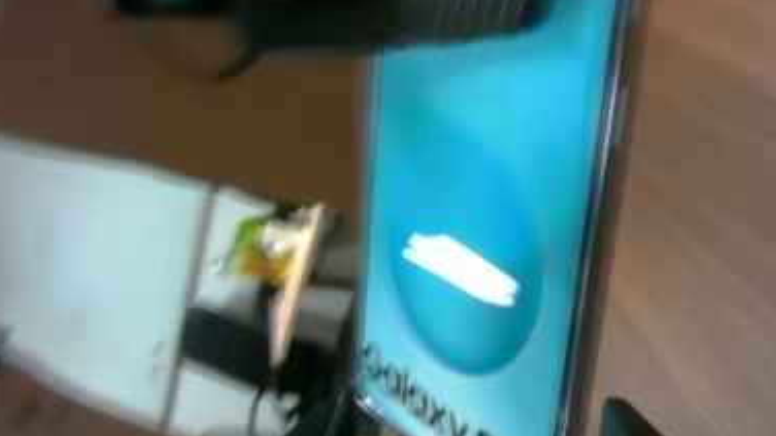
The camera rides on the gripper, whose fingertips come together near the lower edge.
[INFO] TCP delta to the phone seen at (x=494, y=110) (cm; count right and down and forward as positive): 0, -3, 4
